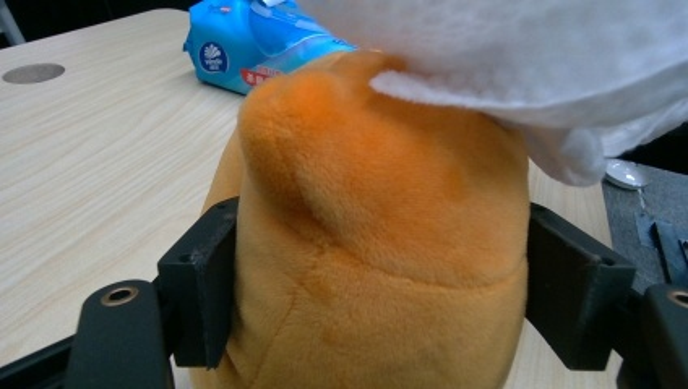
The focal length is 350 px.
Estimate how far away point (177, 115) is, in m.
0.303
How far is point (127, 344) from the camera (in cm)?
5.1
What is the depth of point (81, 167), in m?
0.244
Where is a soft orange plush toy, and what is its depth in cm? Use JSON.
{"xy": [378, 180], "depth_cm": 5.9}
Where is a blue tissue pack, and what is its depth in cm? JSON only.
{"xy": [253, 39], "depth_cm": 29.6}
